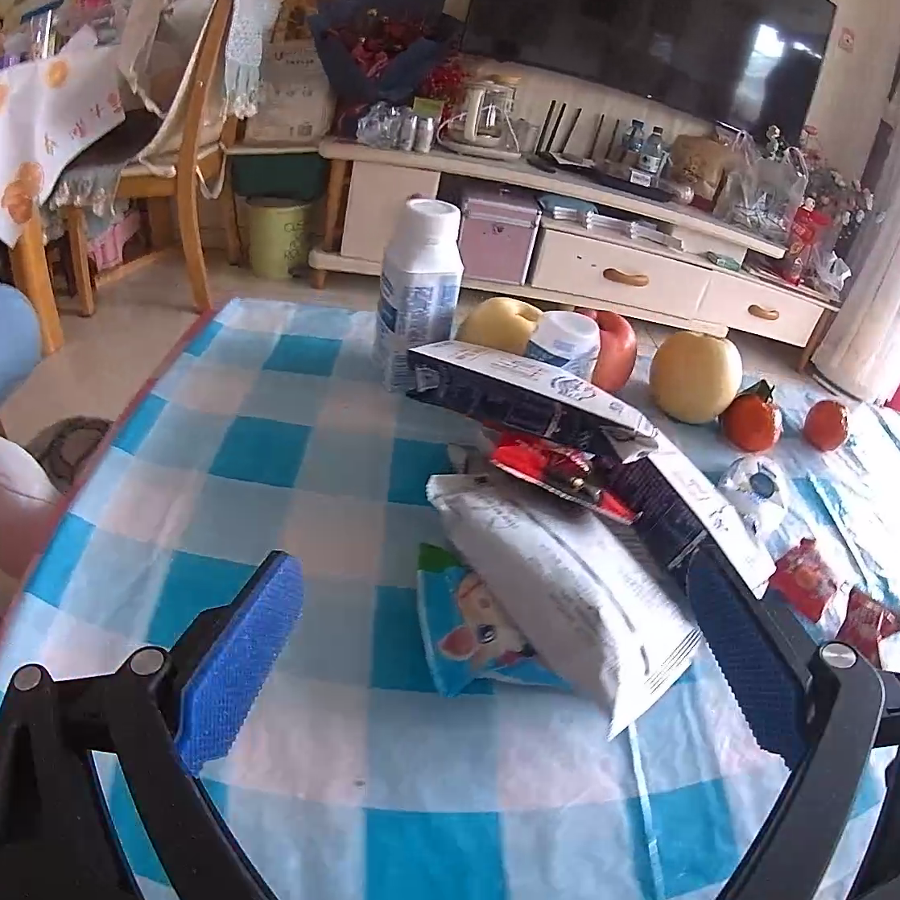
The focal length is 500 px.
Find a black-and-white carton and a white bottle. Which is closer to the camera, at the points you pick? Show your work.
Black-and-white carton: at (528, 392), depth: about 25.9 cm
White bottle: at (419, 281), depth: about 30.8 cm
Depths: 25.9 < 30.8
Closer: black-and-white carton
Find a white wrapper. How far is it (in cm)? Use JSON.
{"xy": [576, 595], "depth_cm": 19.3}
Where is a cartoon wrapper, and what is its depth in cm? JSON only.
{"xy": [472, 634], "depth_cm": 19.7}
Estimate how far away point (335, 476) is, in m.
0.285
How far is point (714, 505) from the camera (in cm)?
27.9
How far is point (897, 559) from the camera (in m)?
0.322
